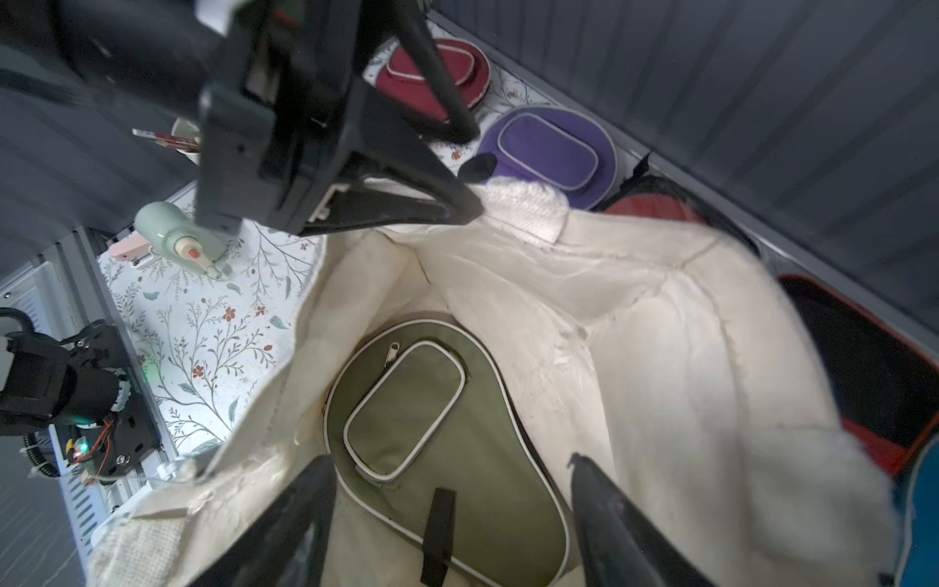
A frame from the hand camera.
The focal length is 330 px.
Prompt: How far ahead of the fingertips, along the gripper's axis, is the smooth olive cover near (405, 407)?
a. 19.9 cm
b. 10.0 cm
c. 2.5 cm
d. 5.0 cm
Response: a

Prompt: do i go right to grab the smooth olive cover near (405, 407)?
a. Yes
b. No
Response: b

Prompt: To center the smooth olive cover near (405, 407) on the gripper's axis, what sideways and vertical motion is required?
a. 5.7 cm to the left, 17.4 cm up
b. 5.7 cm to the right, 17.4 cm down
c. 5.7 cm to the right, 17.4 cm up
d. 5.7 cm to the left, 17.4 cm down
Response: d

